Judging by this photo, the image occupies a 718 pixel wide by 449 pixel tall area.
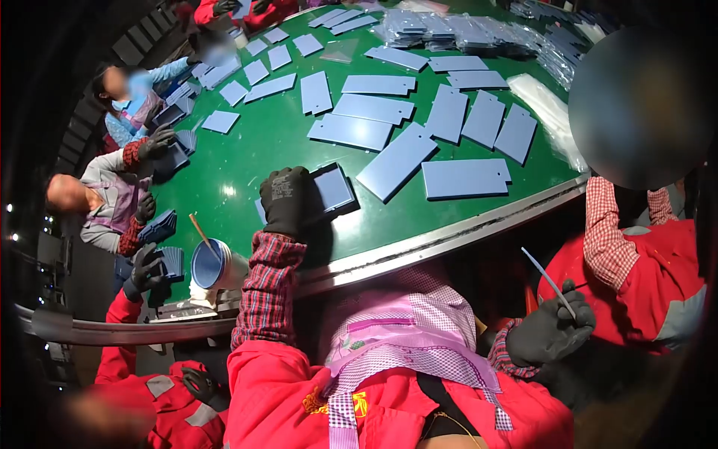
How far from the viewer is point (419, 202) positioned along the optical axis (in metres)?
0.418

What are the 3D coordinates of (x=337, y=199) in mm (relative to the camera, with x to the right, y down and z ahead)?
(-44, -44, 423)

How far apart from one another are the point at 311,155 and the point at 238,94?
484 mm

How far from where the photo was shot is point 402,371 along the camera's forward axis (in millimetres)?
237

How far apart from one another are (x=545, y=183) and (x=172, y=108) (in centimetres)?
130.9

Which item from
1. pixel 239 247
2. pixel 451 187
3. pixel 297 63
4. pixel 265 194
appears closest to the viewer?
pixel 265 194

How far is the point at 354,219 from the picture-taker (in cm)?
43.3

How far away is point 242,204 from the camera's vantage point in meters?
0.498

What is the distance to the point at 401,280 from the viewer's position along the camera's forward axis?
0.497 m

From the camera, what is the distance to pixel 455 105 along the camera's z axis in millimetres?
464

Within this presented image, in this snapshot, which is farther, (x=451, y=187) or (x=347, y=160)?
(x=347, y=160)

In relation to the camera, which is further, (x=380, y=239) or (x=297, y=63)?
(x=297, y=63)

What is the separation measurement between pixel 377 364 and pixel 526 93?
0.728 meters

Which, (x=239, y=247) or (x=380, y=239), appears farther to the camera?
(x=239, y=247)

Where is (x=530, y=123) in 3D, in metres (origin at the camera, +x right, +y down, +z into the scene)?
(0.416, -0.247, 0.416)

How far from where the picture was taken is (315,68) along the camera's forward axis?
23.95 inches

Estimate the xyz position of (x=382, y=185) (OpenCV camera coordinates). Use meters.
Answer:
(0.040, -0.073, 0.433)

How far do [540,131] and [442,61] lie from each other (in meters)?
0.338

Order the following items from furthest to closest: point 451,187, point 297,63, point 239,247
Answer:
point 297,63
point 239,247
point 451,187

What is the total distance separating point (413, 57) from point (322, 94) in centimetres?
29.9

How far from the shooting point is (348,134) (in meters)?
0.484

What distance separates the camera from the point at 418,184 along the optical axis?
1.389 feet

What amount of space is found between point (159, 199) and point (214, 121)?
367 millimetres
